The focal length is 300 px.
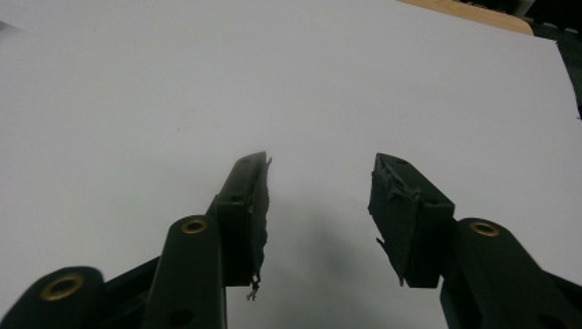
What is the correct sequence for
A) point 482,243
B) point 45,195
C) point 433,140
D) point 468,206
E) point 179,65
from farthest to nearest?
point 179,65
point 433,140
point 468,206
point 45,195
point 482,243

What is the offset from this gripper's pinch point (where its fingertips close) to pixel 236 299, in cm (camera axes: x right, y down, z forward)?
(-3.3, 5.4, 2.0)

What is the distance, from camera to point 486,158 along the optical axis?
0.652 ft

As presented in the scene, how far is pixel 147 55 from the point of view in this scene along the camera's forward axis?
0.750ft

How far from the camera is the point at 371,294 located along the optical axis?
0.14m

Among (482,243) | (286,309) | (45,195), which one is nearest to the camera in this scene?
(482,243)

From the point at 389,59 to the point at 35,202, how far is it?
0.26 meters

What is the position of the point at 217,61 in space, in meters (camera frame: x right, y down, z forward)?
(-0.057, -0.081, 0.233)

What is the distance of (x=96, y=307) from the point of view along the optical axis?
0.178 ft

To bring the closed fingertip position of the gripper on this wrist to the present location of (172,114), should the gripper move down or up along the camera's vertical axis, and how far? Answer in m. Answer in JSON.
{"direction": "up", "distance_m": 0.039}

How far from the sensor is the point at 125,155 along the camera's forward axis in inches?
6.78

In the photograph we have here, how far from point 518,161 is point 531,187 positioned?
0.02m

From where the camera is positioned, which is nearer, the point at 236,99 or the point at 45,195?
the point at 45,195

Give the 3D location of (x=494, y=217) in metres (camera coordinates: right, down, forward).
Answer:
(0.118, 0.031, 0.171)

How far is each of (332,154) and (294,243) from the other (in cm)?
6.4

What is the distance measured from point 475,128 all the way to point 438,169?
2.22 inches

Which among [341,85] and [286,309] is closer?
[286,309]

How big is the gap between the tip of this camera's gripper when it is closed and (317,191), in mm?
59

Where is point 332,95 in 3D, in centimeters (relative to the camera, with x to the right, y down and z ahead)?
(3.1, -5.1, 22.1)

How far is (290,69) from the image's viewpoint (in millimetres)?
236

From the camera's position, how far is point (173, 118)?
0.19 meters

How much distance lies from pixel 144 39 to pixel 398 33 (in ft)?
0.75

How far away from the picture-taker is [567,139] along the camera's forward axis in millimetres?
219

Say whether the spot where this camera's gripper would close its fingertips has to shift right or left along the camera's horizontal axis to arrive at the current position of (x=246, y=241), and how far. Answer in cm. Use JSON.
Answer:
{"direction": "left", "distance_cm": 2.0}

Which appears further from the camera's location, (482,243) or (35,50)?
(35,50)

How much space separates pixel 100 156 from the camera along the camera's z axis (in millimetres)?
170

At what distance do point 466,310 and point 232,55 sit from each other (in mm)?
228
